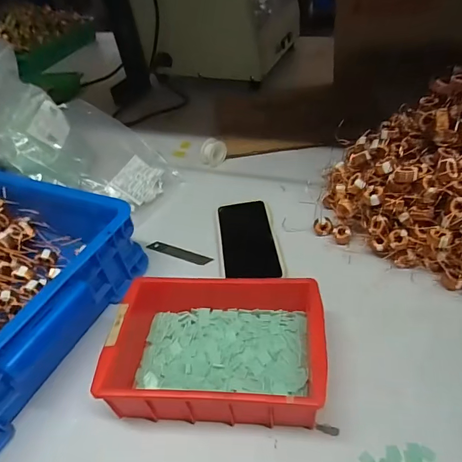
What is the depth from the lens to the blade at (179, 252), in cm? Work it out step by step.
Edge pixels: (149, 243), (209, 262)
True span across the line of sight ≈ 8.8 cm
Span in pixels = √((209 − 149)² + (262 − 243)²) = 63 px
Focal length ≈ 380 px
Distance from the camera = focal length × true span ÷ span in pixels = 380 × 8.8 ÷ 63 = 53.1 cm
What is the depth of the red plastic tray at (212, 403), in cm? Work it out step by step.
Edge pixels: (100, 351), (327, 363)
True span across the line of sight ≈ 22.6 cm
Span in pixels = √((327 − 100)² + (363 − 351)²) = 227 px
Distance from the camera = focal length × true span ÷ span in pixels = 380 × 22.6 ÷ 227 = 37.8 cm
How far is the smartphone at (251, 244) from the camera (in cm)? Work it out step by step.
Edge pixels: (251, 201), (251, 278)
True span across the line of sight ≈ 10.7 cm
Span in pixels = 278 − 201 = 77 px
Distance from the camera = focal length × true span ÷ span in pixels = 380 × 10.7 ÷ 77 = 52.8 cm
